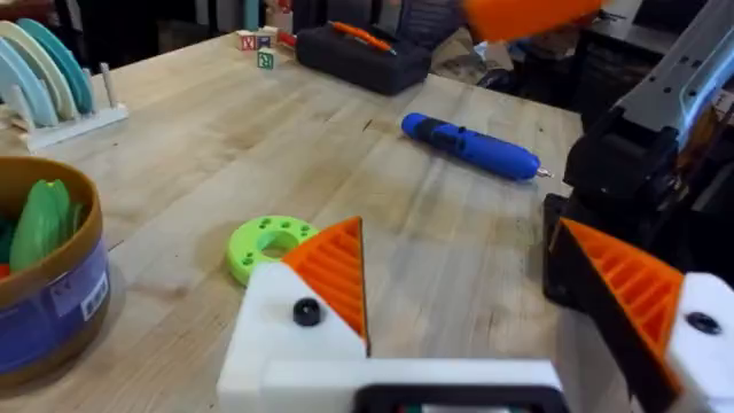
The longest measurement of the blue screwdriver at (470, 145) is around 230 mm.
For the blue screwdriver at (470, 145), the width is 47 mm.
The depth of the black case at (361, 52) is 765 mm.
